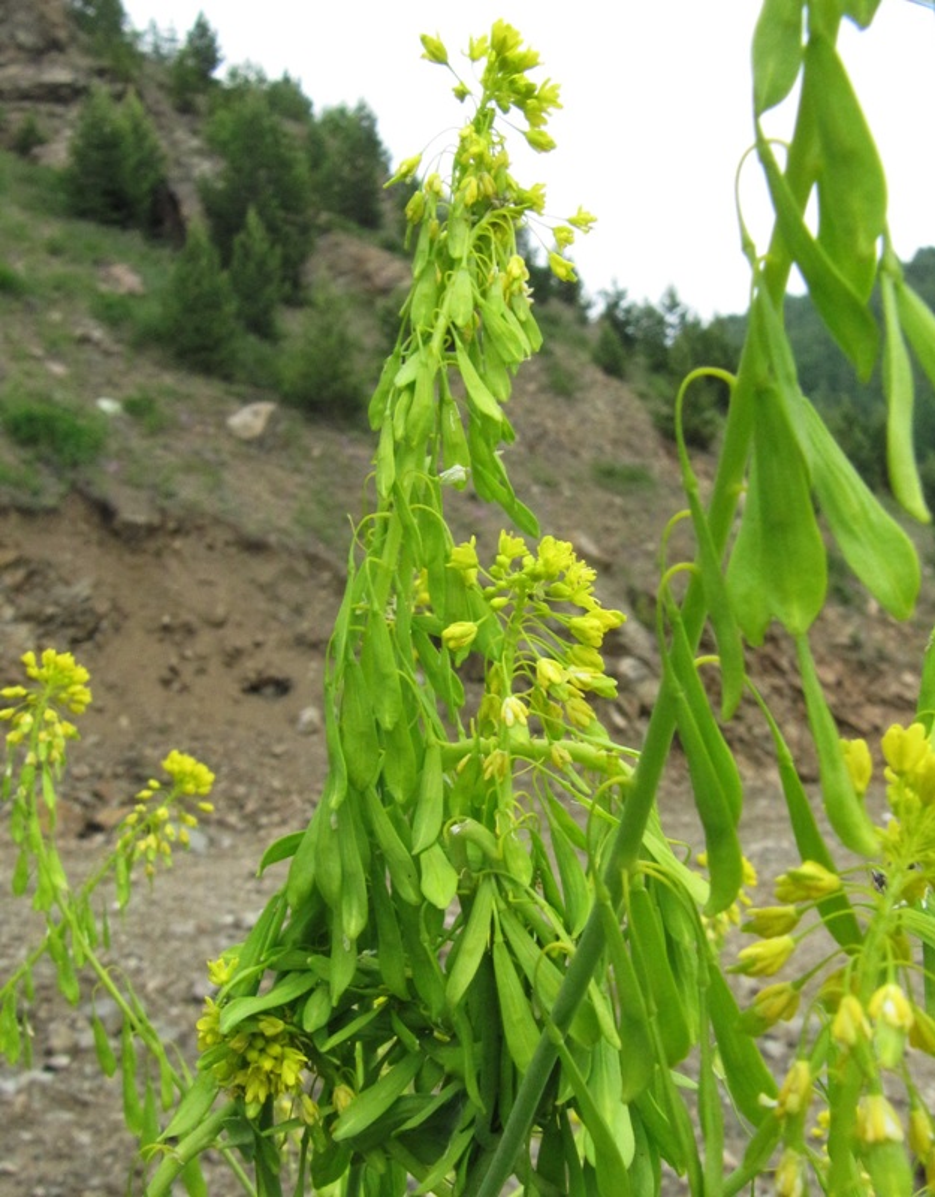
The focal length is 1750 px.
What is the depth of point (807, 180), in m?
0.147
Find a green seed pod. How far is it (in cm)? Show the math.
Position in the image: (471, 943)
Edges: (451, 1007), (491, 877)
Size in the image = sqrt((491 - 451)^2 + (1007 - 877)^2) = 136 px
Actual size: about 1.5 cm
Distance = focal length * actual size / size in the image = 1750 * 1.5 / 136 = 19.3 cm
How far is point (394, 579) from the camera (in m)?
0.214
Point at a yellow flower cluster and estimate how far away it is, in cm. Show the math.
Position in the image: (489, 147)
Edges: (495, 21), (507, 297)
Size in the image = sqrt((507 - 495)^2 + (297 - 21)^2) = 276 px
Actual size: about 3.6 cm
Distance = focal length * actual size / size in the image = 1750 * 3.6 / 276 = 22.8 cm
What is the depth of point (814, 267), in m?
0.140
